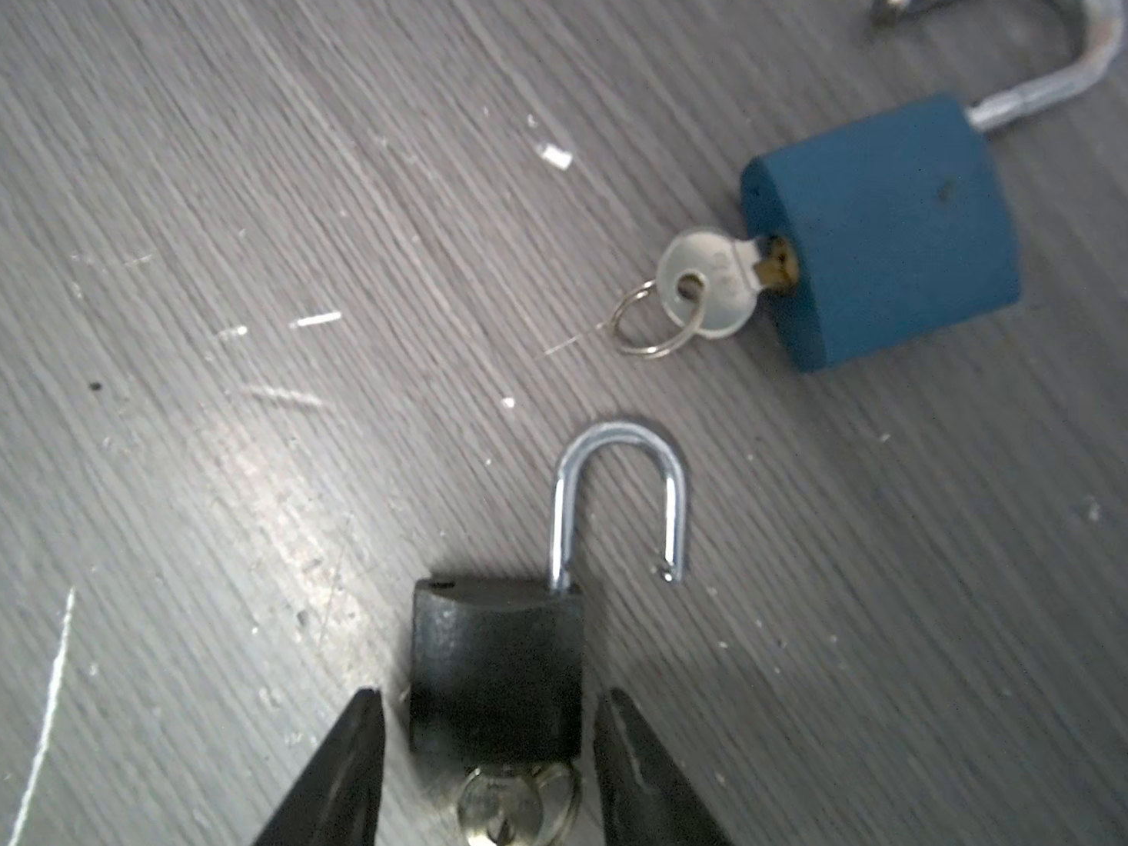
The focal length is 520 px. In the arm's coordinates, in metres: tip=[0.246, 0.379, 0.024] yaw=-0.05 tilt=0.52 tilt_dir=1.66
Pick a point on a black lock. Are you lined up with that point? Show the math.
Black lock: pixel (496, 664)
Going straight down, the gripper lands at: (487, 712)
Gap right in the image ≈ 0.002 m
Gap up in the image ≈ 0.008 m
Image right, in the arm's axes = (cos(yaw), sin(yaw)) = (cos(-0.05), sin(-0.05)) = (0.999, -0.050)
Image up, in the arm's axes = (-sin(yaw), cos(yaw)) = (0.050, 0.999)
Move = gap right * image right + gap up * image up = 0.002 * (0.999, -0.050) + 0.008 * (0.050, 0.999) = (0.002, 0.008) m
New position = tip + move = (0.246, 0.379) + (0.002, 0.008) = (0.248, 0.387) m
Distance to move = sqrt(0.002^2 + 0.008^2) = 0.008 m
Lined up (within 0.02 m)? 0.008 < 0.02, so yes
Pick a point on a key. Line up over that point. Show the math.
Key: pixel (511, 820)
Going straight down, the gripper lands at: (487, 712)
Gap right in the image ≈ 0.004 m
Gap up in the image ≈ -0.022 m
Image right, in the arm's axes = (cos(yaw), sin(yaw)) = (cos(-0.05), sin(-0.05)) = (0.999, -0.050)
Image up, in the arm's axes = (-sin(yaw), cos(yaw)) = (0.050, 0.999)
Move = gap right * image right + gap up * image up = 0.004 * (0.999, -0.050) + (-0.022) * (0.050, 0.999) = (0.003, -0.022) m
New position = tip + move = (0.246, 0.379) + (0.003, -0.022) = (0.249, 0.357) m
Distance to move = sqrt(0.003^2 + (-0.022)^2) = 0.022 m
Lined up to begin with (within 0.02 m)? 0.022 >= 0.02, so no
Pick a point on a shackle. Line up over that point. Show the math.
Shackle: pixel (565, 511)
Going straight down, the gripper lands at: (487, 712)
Gap right in the image ≈ 0.015 m
Gap up in the image ≈ 0.034 m
Image right, in the arm's axes = (cos(yaw), sin(yaw)) = (cos(-0.05), sin(-0.05)) = (0.999, -0.050)
Image up, in the arm's axes = (-sin(yaw), cos(yaw)) = (0.050, 0.999)
Move = gap right * image right + gap up * image up = 0.015 * (0.999, -0.050) + 0.034 * (0.050, 0.999) = (0.017, 0.033) m
New position = tip + move = (0.246, 0.379) + (0.017, 0.033) = (0.263, 0.412) m
Distance to move = sqrt(0.017^2 + 0.033^2) = 0.037 m
Lined up to begin with (within 0.02 m)? 0.037 >= 0.02, so no
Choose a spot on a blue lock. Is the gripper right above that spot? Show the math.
Blue lock: pixel (882, 243)
Going straight down, the gripper lands at: (487, 712)
Gap right in the image ≈ 0.068 m
Gap up in the image ≈ 0.078 m
Image right, in the arm's axes = (cos(yaw), sin(yaw)) = (cos(-0.05), sin(-0.05)) = (0.999, -0.050)
Image up, in the arm's axes = (-sin(yaw), cos(yaw)) = (0.050, 0.999)
Move = gap right * image right + gap up * image up = 0.068 * (0.999, -0.050) + 0.078 * (0.050, 0.999) = (0.072, 0.075) m
New position = tip + move = (0.246, 0.379) + (0.072, 0.075) = (0.318, 0.454) m
Distance to move = sqrt(0.072^2 + 0.075^2) = 0.104 m
Lined up (within 0.02 m)? 0.104 >= 0.02, so no
